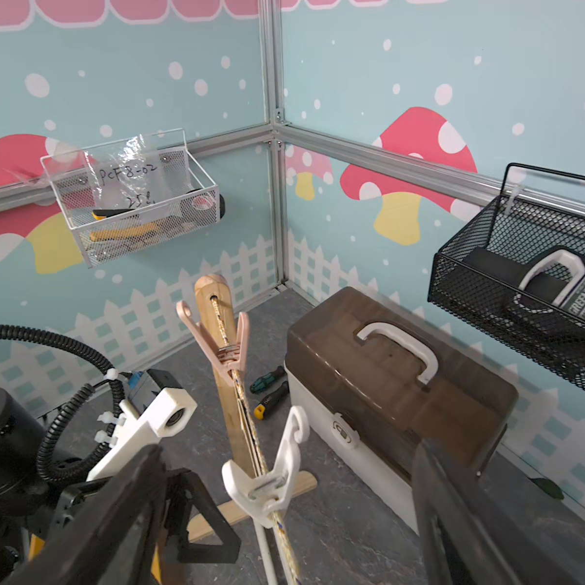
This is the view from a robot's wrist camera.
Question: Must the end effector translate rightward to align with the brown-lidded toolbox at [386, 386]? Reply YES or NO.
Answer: YES

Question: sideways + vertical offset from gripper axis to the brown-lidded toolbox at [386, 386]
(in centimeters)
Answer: Shift 14.4 cm to the right and 24.1 cm down.

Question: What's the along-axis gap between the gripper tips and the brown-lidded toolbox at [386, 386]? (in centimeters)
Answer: That'd be 29.3 cm.

